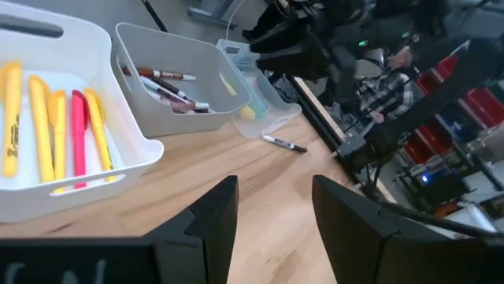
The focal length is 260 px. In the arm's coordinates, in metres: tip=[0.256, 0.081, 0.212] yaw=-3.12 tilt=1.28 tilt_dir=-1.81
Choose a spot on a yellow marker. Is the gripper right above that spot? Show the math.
Yellow marker: at (97, 113)
Where the gripper would land: below the image
Offset right in the image: about -0.095 m
Offset up in the image: about 0.183 m
Image right, in the arm's axes = (cos(yaw), sin(yaw)) = (cos(-3.12), sin(-3.12)) = (-1.000, -0.022)
Image up, in the arm's axes = (-sin(yaw), cos(yaw)) = (0.022, -1.000)
Move = offset right * image right + offset up * image up = -0.095 * (-1.000, -0.022) + 0.183 * (0.022, -1.000) = (0.099, -0.181) m
Goal = tip + move = (0.256, 0.081) + (0.099, -0.181) = (0.355, -0.100) m
Distance to move = sqrt(0.099^2 + (-0.181)^2) = 0.206 m
Lined up (within 0.02 m)? 0.206 >= 0.02, so no
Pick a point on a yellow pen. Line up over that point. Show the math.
Yellow pen: at (12, 68)
Where the gripper would land: below the image
Offset right in the image: about -0.188 m
Offset up in the image: about 0.193 m
Image right, in the arm's axes = (cos(yaw), sin(yaw)) = (cos(-3.12), sin(-3.12)) = (-1.000, -0.022)
Image up, in the arm's axes = (-sin(yaw), cos(yaw)) = (0.022, -1.000)
Move = offset right * image right + offset up * image up = -0.188 * (-1.000, -0.022) + 0.193 * (0.022, -1.000) = (0.192, -0.189) m
Goal = tip + move = (0.256, 0.081) + (0.192, -0.189) = (0.448, -0.108) m
Distance to move = sqrt(0.192^2 + (-0.189)^2) = 0.269 m
Lined up to begin with (within 0.02 m)? 0.269 >= 0.02, so no
